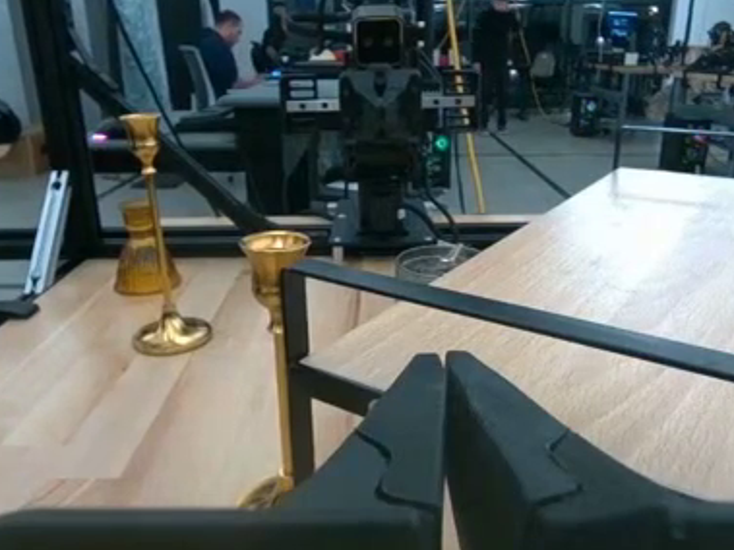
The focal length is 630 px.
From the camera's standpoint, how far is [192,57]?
168.36 inches

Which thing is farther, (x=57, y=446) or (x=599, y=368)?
(x=57, y=446)

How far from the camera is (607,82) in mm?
5378

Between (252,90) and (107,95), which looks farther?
(252,90)

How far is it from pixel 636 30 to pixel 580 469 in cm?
573.5

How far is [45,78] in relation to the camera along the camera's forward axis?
69.7cm

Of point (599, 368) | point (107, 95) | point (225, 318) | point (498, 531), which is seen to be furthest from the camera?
point (107, 95)

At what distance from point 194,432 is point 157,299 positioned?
258mm

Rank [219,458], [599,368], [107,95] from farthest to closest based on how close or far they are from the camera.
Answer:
[107,95], [219,458], [599,368]

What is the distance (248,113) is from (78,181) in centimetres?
49.3

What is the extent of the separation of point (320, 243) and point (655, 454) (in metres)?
0.65

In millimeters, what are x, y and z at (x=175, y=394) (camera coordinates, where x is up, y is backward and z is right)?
(-89, -472, -143)

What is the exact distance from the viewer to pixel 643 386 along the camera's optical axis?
0.19 m

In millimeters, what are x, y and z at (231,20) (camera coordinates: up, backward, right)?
(1833, -4525, -974)

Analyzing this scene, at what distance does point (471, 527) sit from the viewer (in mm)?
85

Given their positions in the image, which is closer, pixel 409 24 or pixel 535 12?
pixel 409 24

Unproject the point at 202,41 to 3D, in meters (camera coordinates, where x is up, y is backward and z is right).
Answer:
(1.634, -4.409, -1.151)

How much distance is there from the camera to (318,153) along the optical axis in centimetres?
126.3

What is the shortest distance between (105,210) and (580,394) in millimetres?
784

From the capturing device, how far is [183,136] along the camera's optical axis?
1285mm

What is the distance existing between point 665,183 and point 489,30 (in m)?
5.56

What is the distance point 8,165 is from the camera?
15.894ft

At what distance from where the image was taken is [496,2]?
17.675 feet
